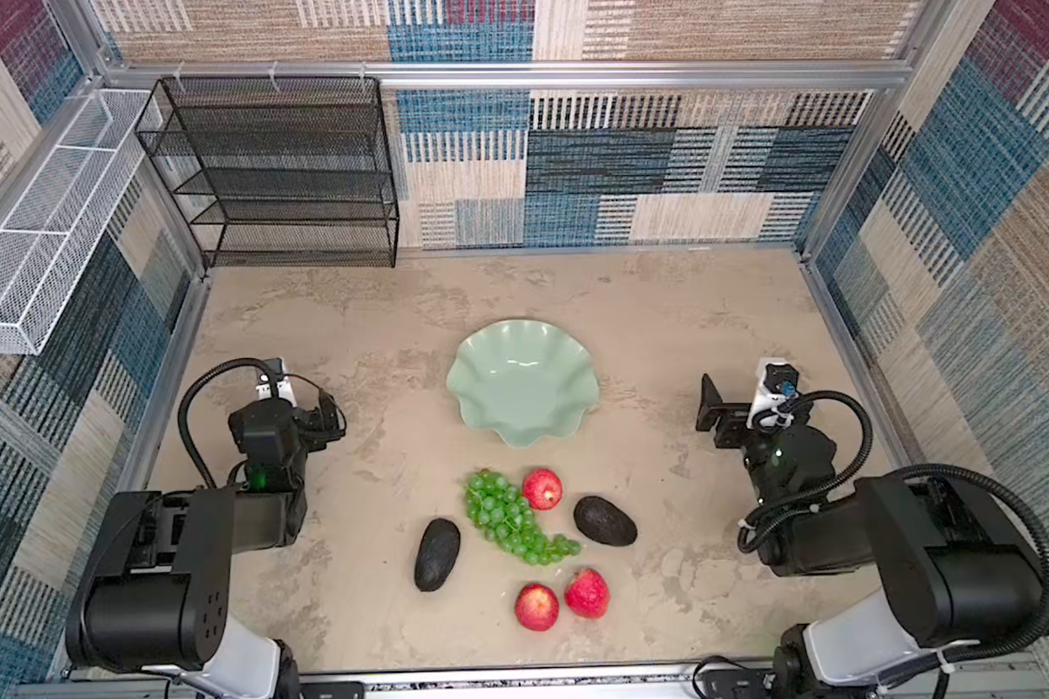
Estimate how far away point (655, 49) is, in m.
0.965
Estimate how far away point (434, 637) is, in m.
0.810
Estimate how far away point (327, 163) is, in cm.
111.9
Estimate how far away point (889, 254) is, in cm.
104.3
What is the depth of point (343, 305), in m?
1.163
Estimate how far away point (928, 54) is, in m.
0.935
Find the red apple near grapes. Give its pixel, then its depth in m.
(543, 488), 0.878 m
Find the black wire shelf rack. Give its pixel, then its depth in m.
(264, 172), 1.122 m
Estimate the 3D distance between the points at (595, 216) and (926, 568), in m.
0.849
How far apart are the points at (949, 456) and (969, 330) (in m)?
0.187
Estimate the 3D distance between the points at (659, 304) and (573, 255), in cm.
20.4
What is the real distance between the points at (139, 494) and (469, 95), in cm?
75.5
